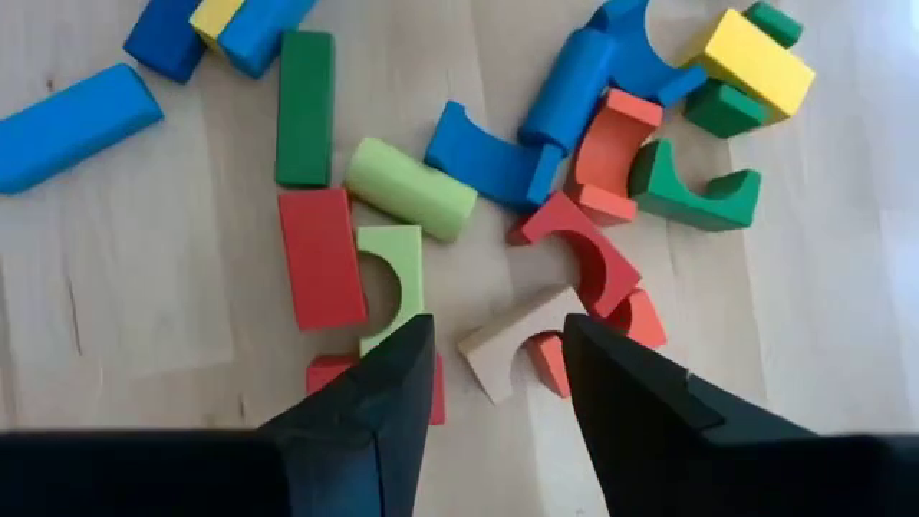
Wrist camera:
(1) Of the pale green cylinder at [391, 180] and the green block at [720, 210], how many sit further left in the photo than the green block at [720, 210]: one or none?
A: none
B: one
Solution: B
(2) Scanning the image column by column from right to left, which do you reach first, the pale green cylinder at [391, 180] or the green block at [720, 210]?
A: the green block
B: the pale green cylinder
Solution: A
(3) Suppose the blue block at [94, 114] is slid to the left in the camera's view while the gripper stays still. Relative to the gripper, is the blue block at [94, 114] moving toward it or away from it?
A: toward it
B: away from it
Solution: B
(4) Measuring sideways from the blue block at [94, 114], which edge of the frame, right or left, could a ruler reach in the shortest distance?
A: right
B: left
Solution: B
